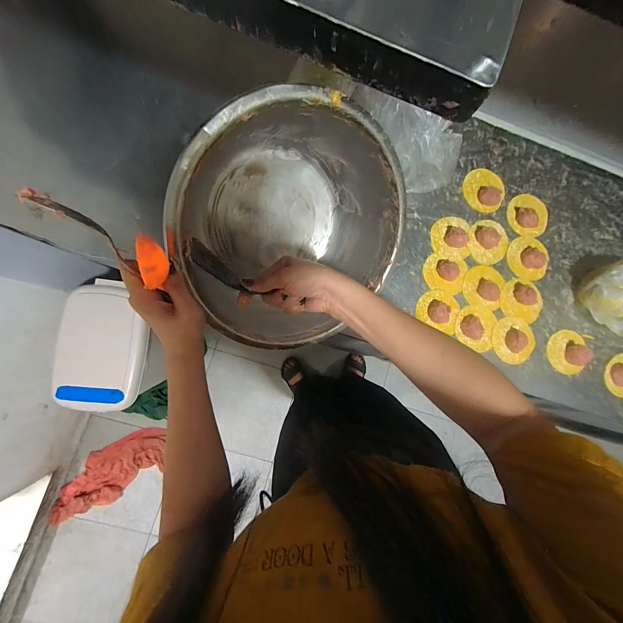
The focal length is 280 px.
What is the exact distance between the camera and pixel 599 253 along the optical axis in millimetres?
550

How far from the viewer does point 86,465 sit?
1128 mm

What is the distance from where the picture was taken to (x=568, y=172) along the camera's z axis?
56.2cm

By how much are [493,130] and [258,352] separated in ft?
3.581

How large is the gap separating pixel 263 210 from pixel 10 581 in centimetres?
161.3

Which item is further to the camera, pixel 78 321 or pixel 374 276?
pixel 78 321

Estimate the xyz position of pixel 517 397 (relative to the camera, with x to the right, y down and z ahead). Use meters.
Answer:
(0.188, 0.078, 0.258)

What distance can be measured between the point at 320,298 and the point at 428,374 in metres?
0.139

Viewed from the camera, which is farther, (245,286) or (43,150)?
(43,150)

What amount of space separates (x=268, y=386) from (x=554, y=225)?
1.121 m

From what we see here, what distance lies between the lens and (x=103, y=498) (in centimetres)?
109.1

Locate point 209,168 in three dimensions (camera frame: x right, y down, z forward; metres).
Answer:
(-0.131, -0.183, 0.362)

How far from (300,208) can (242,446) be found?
3.709 feet

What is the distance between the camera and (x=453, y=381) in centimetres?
27.0

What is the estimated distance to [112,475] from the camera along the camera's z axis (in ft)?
3.698

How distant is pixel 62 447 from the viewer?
1.016m

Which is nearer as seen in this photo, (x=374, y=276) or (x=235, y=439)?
(x=374, y=276)

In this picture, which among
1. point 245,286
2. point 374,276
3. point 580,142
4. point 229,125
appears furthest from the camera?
point 580,142

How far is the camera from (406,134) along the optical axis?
0.392 meters

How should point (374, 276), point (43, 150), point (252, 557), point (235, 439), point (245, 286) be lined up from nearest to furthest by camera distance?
point (252, 557) < point (245, 286) < point (374, 276) < point (43, 150) < point (235, 439)

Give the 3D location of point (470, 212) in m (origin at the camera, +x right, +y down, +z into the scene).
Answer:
(0.302, -0.187, 0.534)

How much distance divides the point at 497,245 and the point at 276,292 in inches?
16.95

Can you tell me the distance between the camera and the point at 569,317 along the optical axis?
54.3 centimetres
